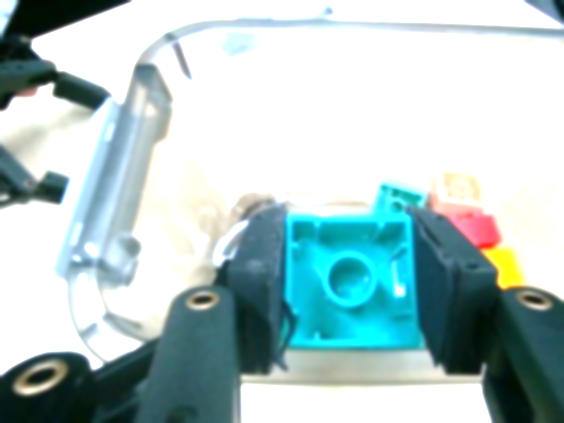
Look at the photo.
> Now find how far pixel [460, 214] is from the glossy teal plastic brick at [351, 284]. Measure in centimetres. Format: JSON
{"result_cm": 18.7}
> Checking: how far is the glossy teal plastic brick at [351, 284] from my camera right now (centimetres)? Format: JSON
{"result_cm": 9.3}
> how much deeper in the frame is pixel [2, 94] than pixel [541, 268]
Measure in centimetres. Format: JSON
{"result_cm": 5.7}
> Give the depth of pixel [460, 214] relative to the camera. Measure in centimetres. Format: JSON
{"result_cm": 24.7}
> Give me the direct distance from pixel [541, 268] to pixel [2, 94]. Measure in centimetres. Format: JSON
{"result_cm": 37.9}
